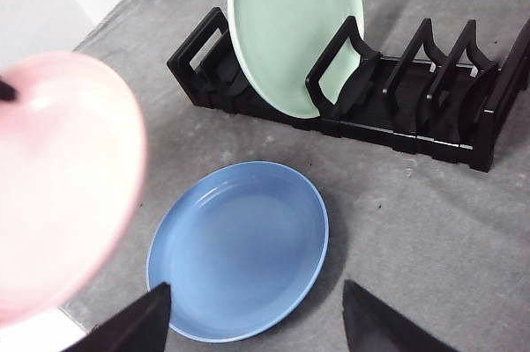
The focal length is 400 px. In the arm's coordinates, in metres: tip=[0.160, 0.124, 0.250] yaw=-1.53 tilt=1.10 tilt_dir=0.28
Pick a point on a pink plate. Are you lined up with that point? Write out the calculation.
Pink plate: pixel (56, 156)
Going straight down, the gripper lands: below the picture
Offset right in the picture ≈ -0.158 m
Offset up in the picture ≈ 0.141 m
Picture right, in the arm's axes = (cos(yaw), sin(yaw)) = (cos(-1.53), sin(-1.53)) = (0.041, -0.999)
Picture up, in the arm's axes = (-sin(yaw), cos(yaw)) = (0.999, 0.041)
Move = offset right · picture right + offset up · picture up = -0.158 · (0.041, -0.999) + 0.141 · (0.999, 0.041) = (0.134, 0.164) m
Goal = tip + move = (0.160, 0.124) + (0.134, 0.164) = (0.294, 0.288) m
Length of the move = √(0.134² + 0.164²) = 0.212 m
Lined up (within 0.02 m)? 0.212 ≥ 0.02, so no
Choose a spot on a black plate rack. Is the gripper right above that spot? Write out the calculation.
Black plate rack: pixel (393, 116)
Going straight down, the gripper lands: below the picture
Offset right in the picture ≈ 0.065 m
Offset up in the picture ≈ 0.253 m
Picture right, in the arm's axes = (cos(yaw), sin(yaw)) = (cos(-1.53), sin(-1.53)) = (0.041, -0.999)
Picture up, in the arm's axes = (-sin(yaw), cos(yaw)) = (0.999, 0.041)
Move = offset right · picture right + offset up · picture up = 0.065 · (0.041, -0.999) + 0.253 · (0.999, 0.041) = (0.255, -0.055) m
Goal = tip + move = (0.160, 0.124) + (0.255, -0.055) = (0.415, 0.069) m
Length of the move = √(0.255² + (-0.055)²) = 0.261 m
Lined up (within 0.02 m)? 0.261 ≥ 0.02, so no
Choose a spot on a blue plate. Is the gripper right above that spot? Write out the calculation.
Blue plate: pixel (239, 246)
Going straight down, the gripper lands: below the picture
Offset right in the picture ≈ -0.113 m
Offset up in the picture ≈ 0.167 m
Picture right, in the arm's axes = (cos(yaw), sin(yaw)) = (cos(-1.53), sin(-1.53)) = (0.041, -0.999)
Picture up, in the arm's axes = (-sin(yaw), cos(yaw)) = (0.999, 0.041)
Move = offset right · picture right + offset up · picture up = -0.113 · (0.041, -0.999) + 0.167 · (0.999, 0.041) = (0.162, 0.120) m
Goal = tip + move = (0.160, 0.124) + (0.162, 0.120) = (0.322, 0.244) m
Length of the move = √(0.162² + 0.120²) = 0.202 m
Lined up (within 0.02 m)? 0.202 ≥ 0.02, so no
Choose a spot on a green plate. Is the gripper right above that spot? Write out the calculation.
Green plate: pixel (281, 28)
Going straight down, the gripper lands: below the picture
Offset right in the picture ≈ -0.018 m
Offset up in the picture ≈ 0.352 m
Picture right, in the arm's axes = (cos(yaw), sin(yaw)) = (cos(-1.53), sin(-1.53)) = (0.041, -0.999)
Picture up, in the arm's axes = (-sin(yaw), cos(yaw)) = (0.999, 0.041)
Move = offset right · picture right + offset up · picture up = -0.018 · (0.041, -0.999) + 0.352 · (0.999, 0.041) = (0.351, 0.032) m
Goal = tip + move = (0.160, 0.124) + (0.351, 0.032) = (0.511, 0.156) m
Length of the move = √(0.351² + 0.032²) = 0.352 m
Lined up (within 0.02 m)? 0.352 ≥ 0.02, so no
